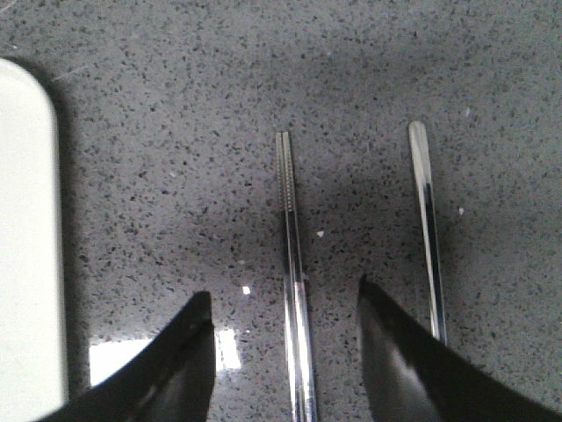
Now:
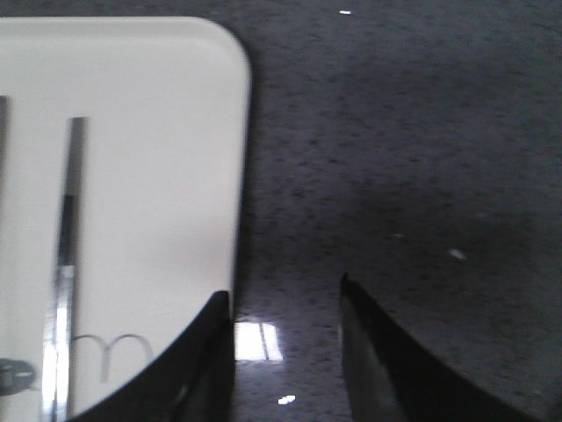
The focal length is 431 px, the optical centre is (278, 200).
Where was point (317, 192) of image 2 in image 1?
[146, 228]
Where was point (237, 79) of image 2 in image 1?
[43, 117]
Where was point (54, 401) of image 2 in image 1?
out of view
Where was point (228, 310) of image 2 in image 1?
on the gripper
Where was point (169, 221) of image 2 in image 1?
out of view
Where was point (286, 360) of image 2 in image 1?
hidden
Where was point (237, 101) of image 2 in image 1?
[45, 140]
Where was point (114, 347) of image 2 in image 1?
out of view
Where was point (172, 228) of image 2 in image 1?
out of view
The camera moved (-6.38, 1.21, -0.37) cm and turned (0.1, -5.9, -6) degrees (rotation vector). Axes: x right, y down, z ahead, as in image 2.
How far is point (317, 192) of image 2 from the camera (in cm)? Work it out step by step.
In image 1: (146, 228)
Lens distortion: small
Without the rotation = (146, 228) rotated by (-0.1, 5.9, 6) degrees = (191, 217)
Shift in x = 191 − 317 = -126 px
Pixels from centre = 191 − 278 = -87 px
Depth = (focal length × move right − pixels from centre × move ahead) / shift = (431 × (-6.38) − (-87) × (-0.37)) / (-126) = (-2749.78 − 32.19) / (-126) = -2781.97 / (-126) = 22.1 cm
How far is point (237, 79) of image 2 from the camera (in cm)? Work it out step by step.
In image 1: (43, 117)
Lens distortion: small
Without the rotation = (43, 117) rotated by (-0.1, 5.9, 6) degrees = (107, 101)
Shift in x = 107 − 237 = -130 px
Pixels from centre = 107 − 278 = -171 px
Depth = (focal length × move right − pixels from centre × move ahead) / shift = (431 × (-6.38) − (-171) × (-0.37)) / (-130) = (-2749.78 − 63.27) / (-130) = -2813.05 / (-130) = 21.6 cm
